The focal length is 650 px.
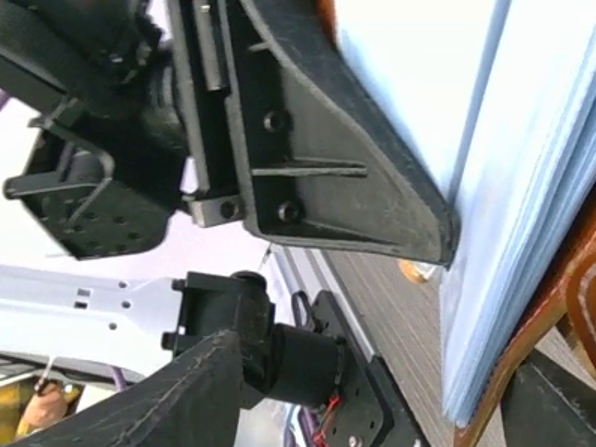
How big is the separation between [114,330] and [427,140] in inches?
13.74

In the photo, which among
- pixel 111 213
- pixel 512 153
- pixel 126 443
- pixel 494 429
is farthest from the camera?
pixel 494 429

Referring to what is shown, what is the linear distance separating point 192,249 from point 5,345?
0.329 meters

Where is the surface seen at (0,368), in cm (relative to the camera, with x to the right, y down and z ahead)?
(-30.7, 15.3, 70.8)

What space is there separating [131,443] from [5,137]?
314 millimetres

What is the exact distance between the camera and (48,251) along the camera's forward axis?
369 millimetres

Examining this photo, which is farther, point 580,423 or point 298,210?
point 298,210

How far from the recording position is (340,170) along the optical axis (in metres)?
0.194

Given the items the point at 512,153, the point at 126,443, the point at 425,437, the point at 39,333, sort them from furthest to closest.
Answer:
the point at 39,333
the point at 425,437
the point at 512,153
the point at 126,443

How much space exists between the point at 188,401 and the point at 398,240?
8.9 centimetres

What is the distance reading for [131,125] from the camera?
31.3cm

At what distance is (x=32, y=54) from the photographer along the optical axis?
10.45 inches

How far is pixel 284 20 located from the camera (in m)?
0.199

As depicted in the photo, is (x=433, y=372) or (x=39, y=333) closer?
(x=433, y=372)

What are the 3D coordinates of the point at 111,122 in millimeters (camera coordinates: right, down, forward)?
(-84, -45, 315)

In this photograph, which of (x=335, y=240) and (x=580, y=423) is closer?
(x=580, y=423)

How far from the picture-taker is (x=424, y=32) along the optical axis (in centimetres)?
15.9

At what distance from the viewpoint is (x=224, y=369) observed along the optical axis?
134 mm

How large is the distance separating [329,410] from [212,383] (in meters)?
0.423

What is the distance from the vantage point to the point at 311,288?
2.217ft

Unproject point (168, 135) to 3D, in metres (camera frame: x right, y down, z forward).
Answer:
(-0.058, -0.039, 0.312)

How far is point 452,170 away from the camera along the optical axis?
0.528 feet

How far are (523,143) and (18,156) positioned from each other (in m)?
0.298
